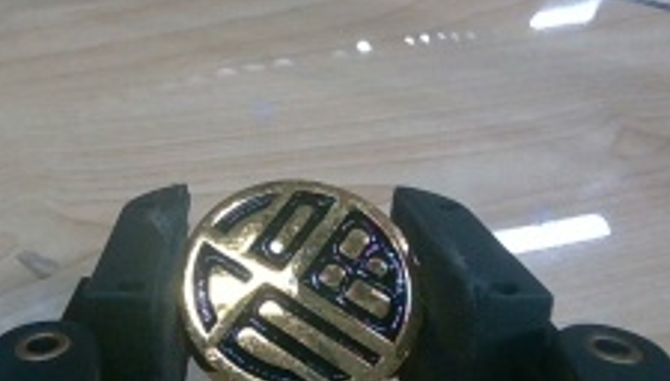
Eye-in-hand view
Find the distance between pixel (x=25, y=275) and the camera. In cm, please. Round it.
~14 cm
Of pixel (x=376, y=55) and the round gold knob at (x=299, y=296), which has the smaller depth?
the round gold knob at (x=299, y=296)
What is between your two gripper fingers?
A round gold object with dark markings is between the two gripper fingers.
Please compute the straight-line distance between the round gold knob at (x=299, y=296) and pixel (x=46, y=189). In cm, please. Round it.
~10 cm
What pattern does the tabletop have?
The tabletop has a pale wood-grain pattern.
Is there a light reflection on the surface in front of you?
Yes, there is.
